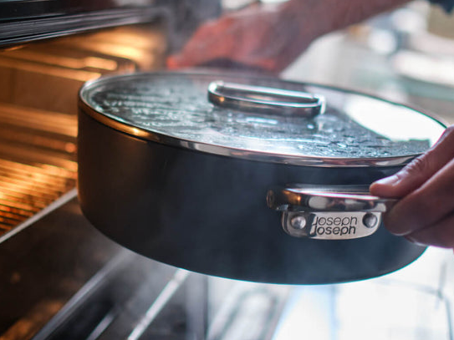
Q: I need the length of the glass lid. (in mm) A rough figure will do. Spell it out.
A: three hundred one millimetres
